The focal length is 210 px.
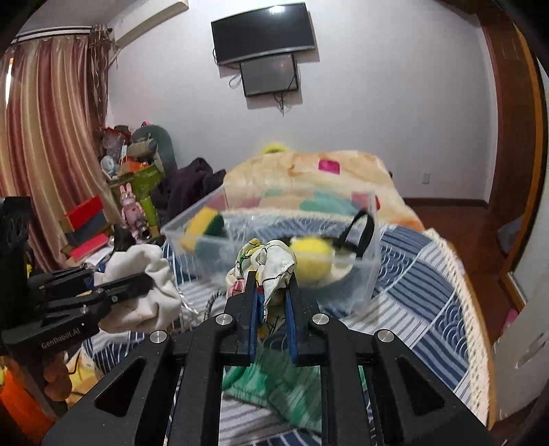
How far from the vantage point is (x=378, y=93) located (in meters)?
1.153

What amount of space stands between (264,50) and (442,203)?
1941 mm

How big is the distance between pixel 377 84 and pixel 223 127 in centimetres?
123.1

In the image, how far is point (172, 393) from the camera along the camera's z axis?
51mm

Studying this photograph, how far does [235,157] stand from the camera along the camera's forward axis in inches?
64.76

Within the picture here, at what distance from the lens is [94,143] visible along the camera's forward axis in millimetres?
1394

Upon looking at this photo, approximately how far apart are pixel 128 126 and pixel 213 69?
0.974 meters

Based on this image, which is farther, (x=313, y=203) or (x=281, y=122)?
(x=281, y=122)

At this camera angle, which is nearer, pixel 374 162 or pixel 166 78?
pixel 374 162

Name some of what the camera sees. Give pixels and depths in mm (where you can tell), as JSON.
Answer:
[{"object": "green cloth", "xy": [274, 384], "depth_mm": 123}, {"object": "floral patterned cloth", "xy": [268, 264], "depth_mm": 108}, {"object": "yellow-green sponge", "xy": [205, 223], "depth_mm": 264}, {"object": "yellow ball", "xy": [312, 260], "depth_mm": 175}, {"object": "clear plastic bin", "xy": [363, 274]}, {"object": "towel", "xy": [159, 304], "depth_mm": 141}]

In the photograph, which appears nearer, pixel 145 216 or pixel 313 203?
pixel 313 203

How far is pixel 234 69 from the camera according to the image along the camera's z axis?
1.257m

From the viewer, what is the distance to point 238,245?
202 millimetres

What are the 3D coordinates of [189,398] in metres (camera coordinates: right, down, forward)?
(-0.021, 0.045, 0.039)

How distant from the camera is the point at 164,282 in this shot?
0.153 m

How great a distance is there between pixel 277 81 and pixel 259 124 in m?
0.370

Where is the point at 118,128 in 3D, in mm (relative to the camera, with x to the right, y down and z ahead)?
(-1415, -937, 1468)

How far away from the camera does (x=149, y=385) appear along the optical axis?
0.135ft
